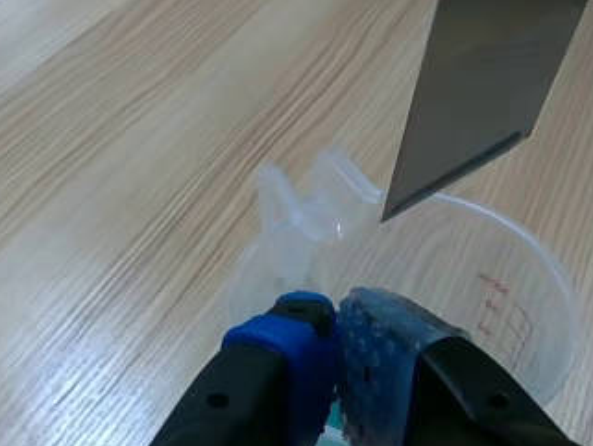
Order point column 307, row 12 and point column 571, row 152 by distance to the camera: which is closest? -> Point column 571, row 152.
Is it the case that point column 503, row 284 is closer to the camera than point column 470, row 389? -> No.
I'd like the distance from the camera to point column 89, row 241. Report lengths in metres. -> 0.323 meters.
